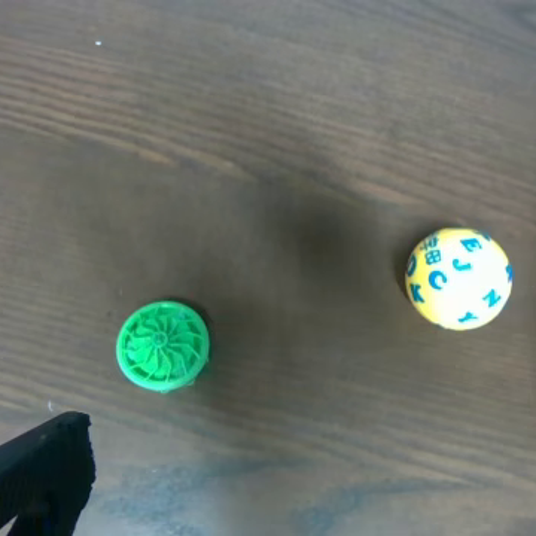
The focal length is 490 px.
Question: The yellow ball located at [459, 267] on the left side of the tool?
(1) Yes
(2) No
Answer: (2)

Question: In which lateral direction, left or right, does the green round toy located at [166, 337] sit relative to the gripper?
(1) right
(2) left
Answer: (2)

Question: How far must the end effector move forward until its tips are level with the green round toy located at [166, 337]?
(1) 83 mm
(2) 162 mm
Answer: (2)

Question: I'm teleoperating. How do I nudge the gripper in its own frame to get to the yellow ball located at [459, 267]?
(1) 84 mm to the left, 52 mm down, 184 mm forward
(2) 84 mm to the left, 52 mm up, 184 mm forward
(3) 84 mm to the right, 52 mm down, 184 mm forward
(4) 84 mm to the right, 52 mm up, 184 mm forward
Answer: (3)

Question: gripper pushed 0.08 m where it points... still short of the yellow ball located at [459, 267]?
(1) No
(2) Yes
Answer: (2)

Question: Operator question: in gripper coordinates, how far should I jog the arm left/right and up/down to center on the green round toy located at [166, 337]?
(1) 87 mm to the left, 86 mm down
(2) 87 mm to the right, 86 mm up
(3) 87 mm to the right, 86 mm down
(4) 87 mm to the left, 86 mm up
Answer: (1)

